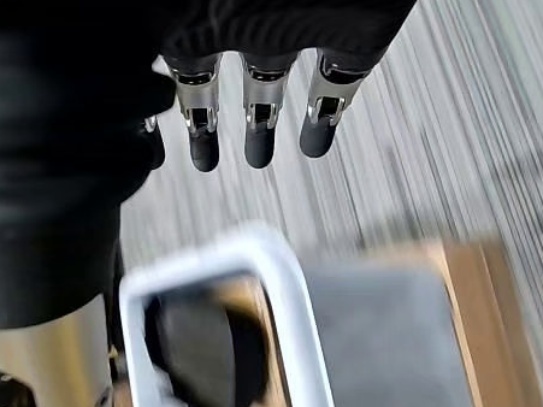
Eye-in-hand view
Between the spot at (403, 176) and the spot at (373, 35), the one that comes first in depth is the spot at (373, 35).
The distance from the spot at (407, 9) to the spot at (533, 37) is 20 in.
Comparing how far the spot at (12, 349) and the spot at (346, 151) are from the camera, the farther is the spot at (346, 151).
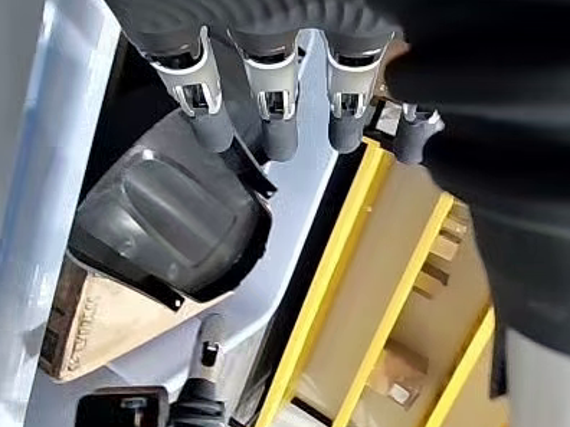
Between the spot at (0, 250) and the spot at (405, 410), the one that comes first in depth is the spot at (0, 250).
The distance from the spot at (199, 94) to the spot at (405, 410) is 62 in.
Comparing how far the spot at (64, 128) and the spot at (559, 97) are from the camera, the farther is the spot at (64, 128).
